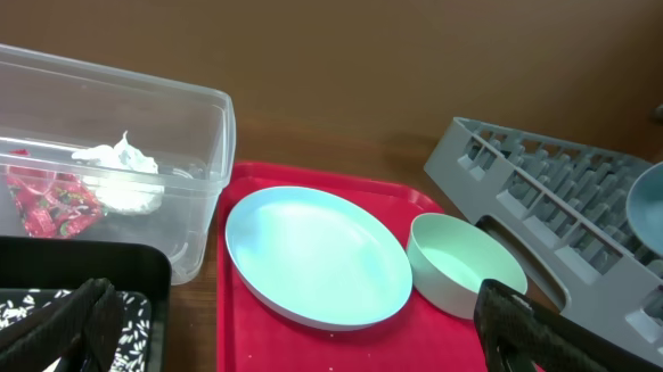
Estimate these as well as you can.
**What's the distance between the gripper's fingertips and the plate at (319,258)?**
roughly 279 millimetres

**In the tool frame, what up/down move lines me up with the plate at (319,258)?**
down 171 millimetres

